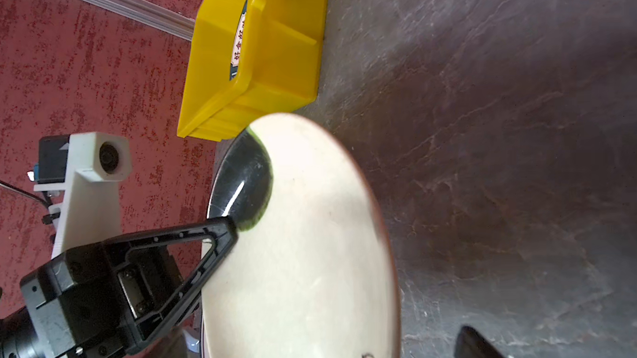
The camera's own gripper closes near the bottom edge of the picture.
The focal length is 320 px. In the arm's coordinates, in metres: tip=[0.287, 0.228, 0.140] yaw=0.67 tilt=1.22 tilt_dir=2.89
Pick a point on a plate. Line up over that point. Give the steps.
Plate: pixel (300, 300)
Going straight down, the gripper lands at: (531, 329)
Gap right in the image ≈ -0.059 m
Gap up in the image ≈ 0.014 m
Image right, in the arm's axes = (cos(yaw), sin(yaw)) = (cos(0.67), sin(0.67)) = (0.784, 0.621)
Image up, in the arm's axes = (-sin(yaw), cos(yaw)) = (-0.621, 0.784)
Move = gap right × image right + gap up × image up = -0.059 × (0.784, 0.621) + 0.014 × (-0.621, 0.784) = (-0.055, -0.026) m
New position = tip + move = (0.287, 0.228) + (-0.055, -0.026) = (0.232, 0.202) m
Distance to move = √((-0.055)² + (-0.026)²) = 0.061 m
Lined up before moving (within 0.02 m)? 0.061 ≥ 0.02, so no
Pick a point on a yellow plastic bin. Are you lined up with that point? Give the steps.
Yellow plastic bin: pixel (254, 67)
Going straight down, the gripper lands at: (531, 329)
Gap right in the image ≈ -0.164 m
Gap up in the image ≈ 0.220 m
Image right, in the arm's axes = (cos(yaw), sin(yaw)) = (cos(0.67), sin(0.67)) = (0.784, 0.621)
Image up, in the arm's axes = (-sin(yaw), cos(yaw)) = (-0.621, 0.784)
Move = gap right × image right + gap up × image up = -0.164 × (0.784, 0.621) + 0.220 × (-0.621, 0.784) = (-0.265, 0.071) m
New position = tip + move = (0.287, 0.228) + (-0.265, 0.071) = (0.022, 0.299) m
Distance to move = √((-0.265)² + 0.071²) = 0.274 m
Lined up (within 0.02 m)? 0.274 ≥ 0.02, so no
